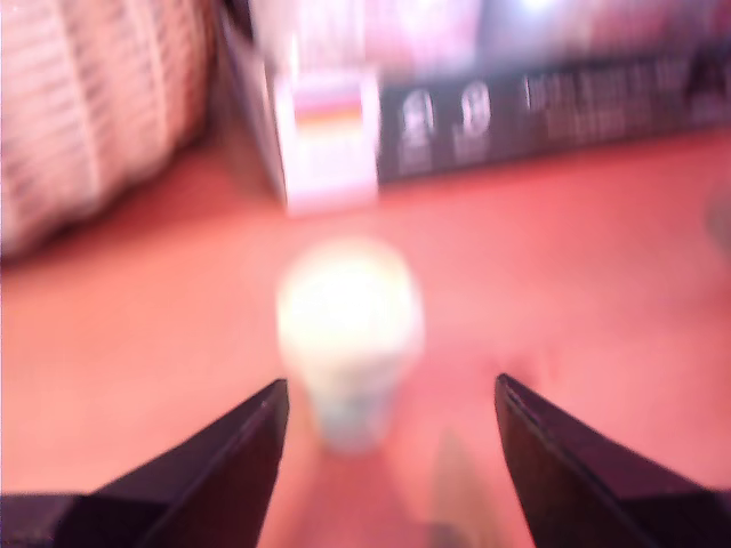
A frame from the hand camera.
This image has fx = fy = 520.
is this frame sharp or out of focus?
Out of focus, very blurry.
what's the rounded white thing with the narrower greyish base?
It looks like a small light bulb, though it's too blurry to be certain.
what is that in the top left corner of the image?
It looks like something woven, probably a wicker basket.
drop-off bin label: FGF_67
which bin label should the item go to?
FGF_67
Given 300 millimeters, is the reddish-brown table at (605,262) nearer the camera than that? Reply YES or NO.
YES
